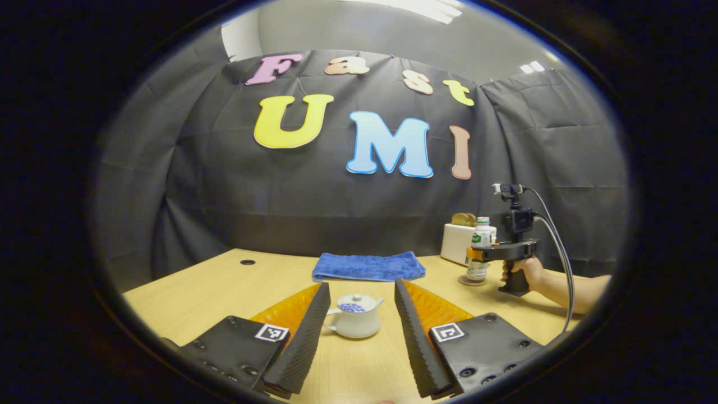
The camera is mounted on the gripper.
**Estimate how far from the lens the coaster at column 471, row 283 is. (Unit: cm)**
about 41.8 cm

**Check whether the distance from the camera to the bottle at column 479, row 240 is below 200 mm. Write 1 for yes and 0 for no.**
0

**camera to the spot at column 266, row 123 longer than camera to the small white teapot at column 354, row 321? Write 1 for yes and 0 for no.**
1

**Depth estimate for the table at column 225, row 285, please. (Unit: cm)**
about 33.6 cm

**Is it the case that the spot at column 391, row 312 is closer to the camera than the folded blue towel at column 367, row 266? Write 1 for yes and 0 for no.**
1

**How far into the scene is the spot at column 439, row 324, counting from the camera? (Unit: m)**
about 0.071 m

